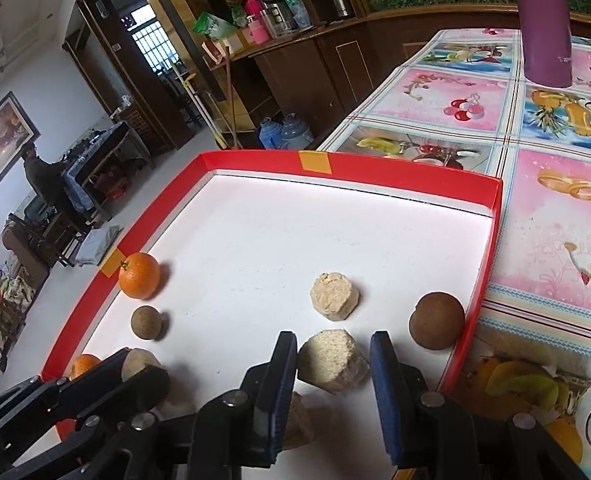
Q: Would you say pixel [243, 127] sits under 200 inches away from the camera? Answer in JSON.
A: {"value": true}
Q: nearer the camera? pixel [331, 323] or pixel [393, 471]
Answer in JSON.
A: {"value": "pixel [393, 471]"}
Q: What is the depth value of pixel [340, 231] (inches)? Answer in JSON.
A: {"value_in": 7.3}
